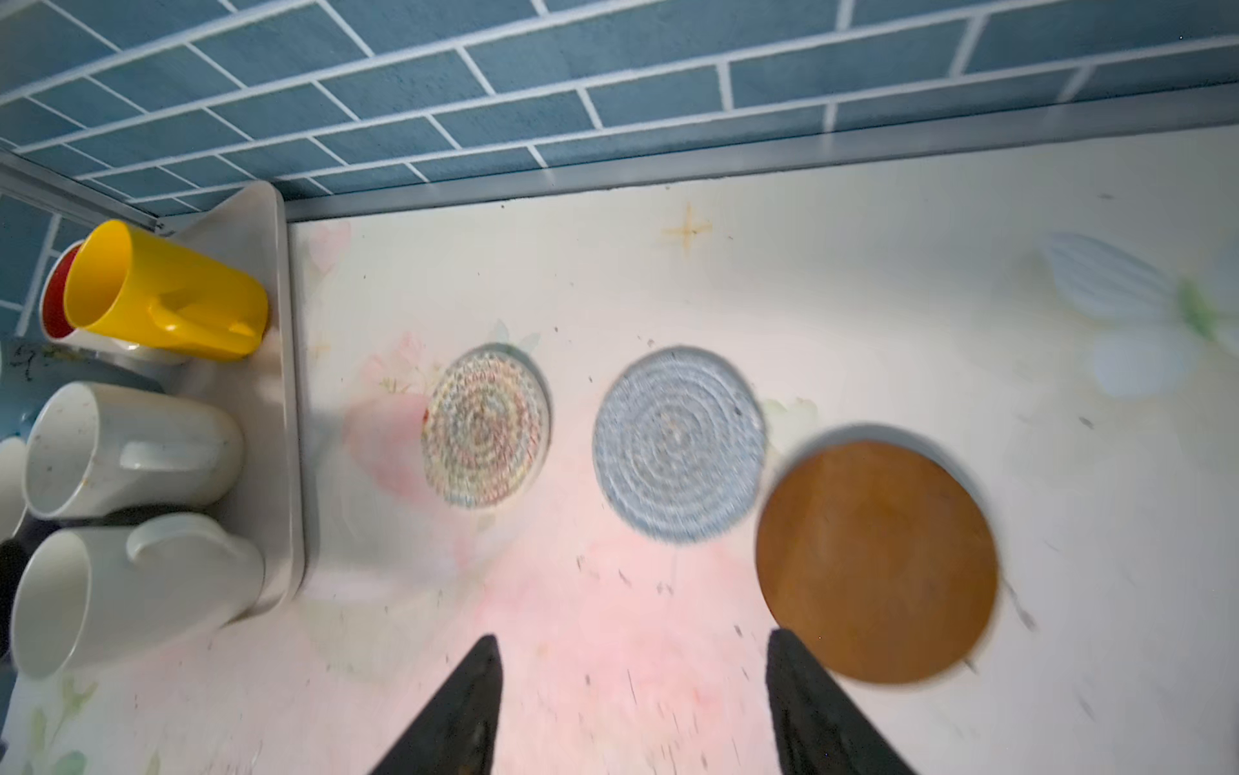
Q: Would the light blue woven round coaster at (677, 429) go between two walls 3 in apart?
[A] Yes
[B] No
A: B
Q: Compare the depth of the scratched brown disc at (875, 542) and the light blue woven round coaster at (677, 429); which is closer to the camera?
[A] the light blue woven round coaster
[B] the scratched brown disc
A: B
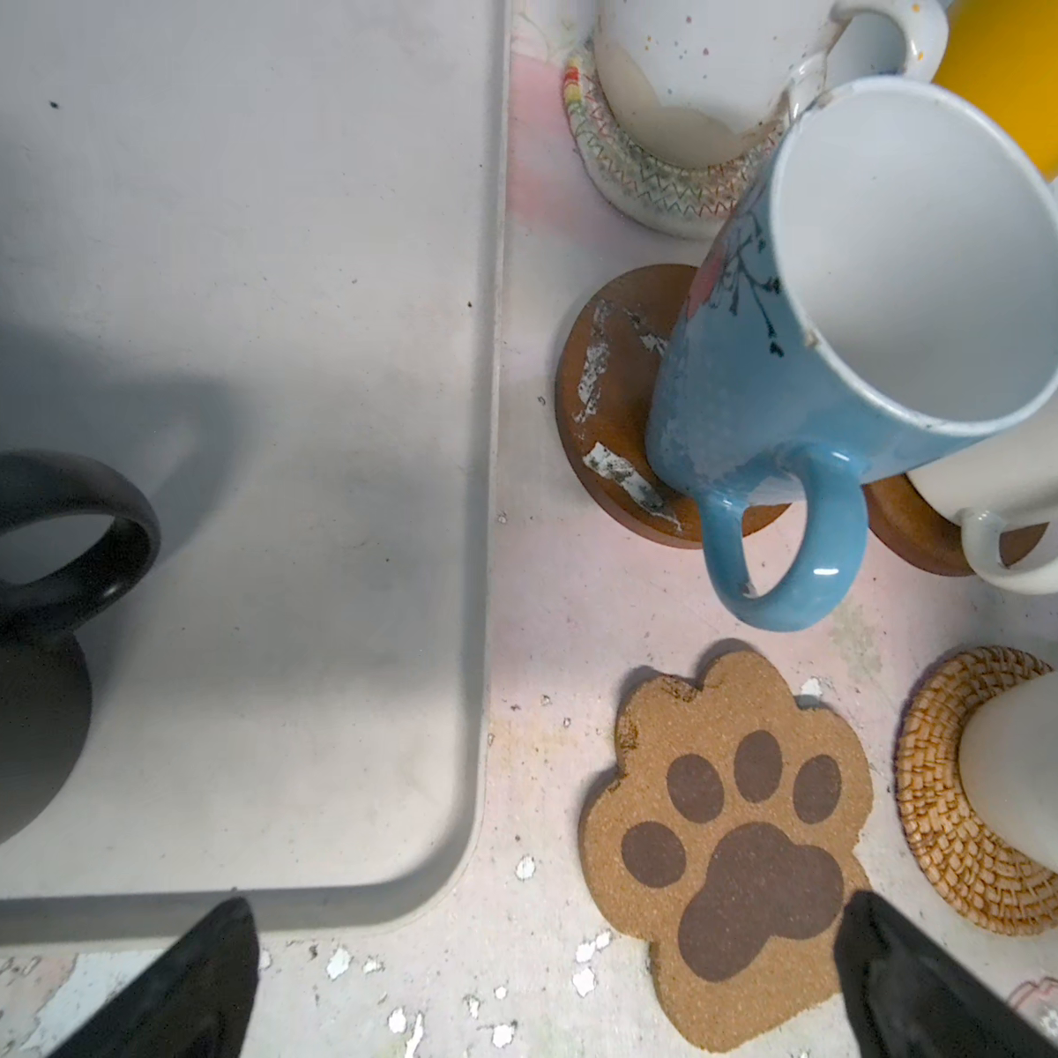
Q: Would the paw coaster at (722, 828) go between two walls 7 in apart?
[A] Yes
[B] No
A: A
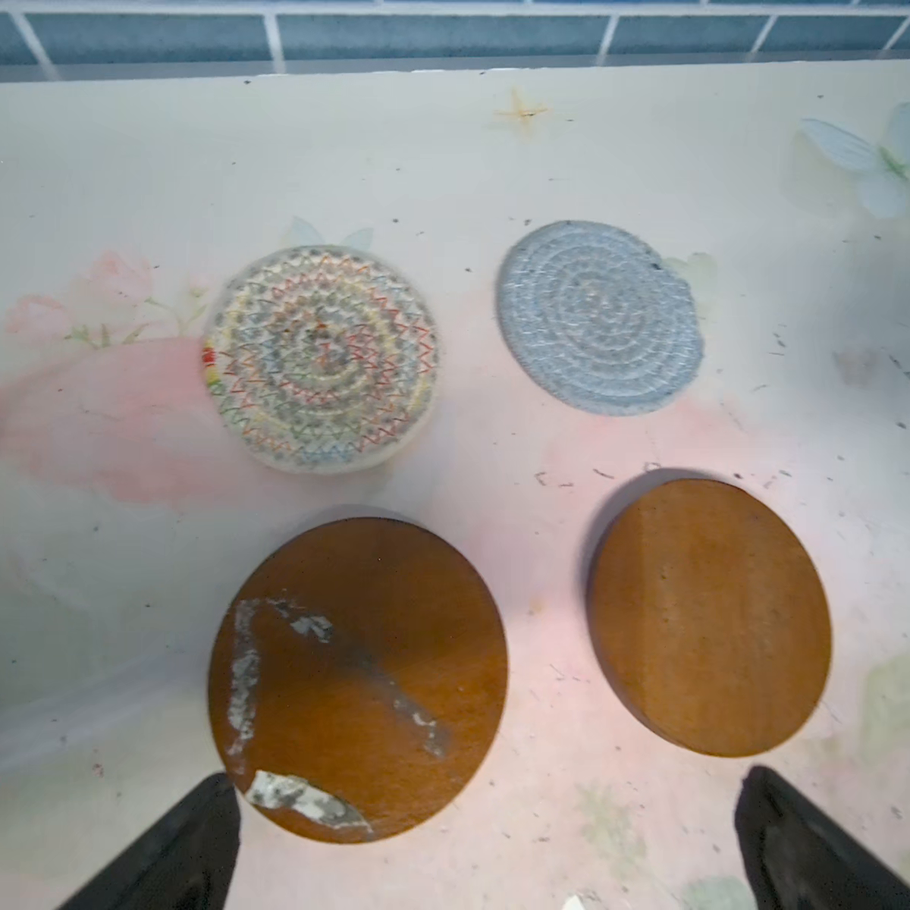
Q: Would the light blue round at (598, 314) go between two walls 10 in apart?
[A] No
[B] Yes
A: B
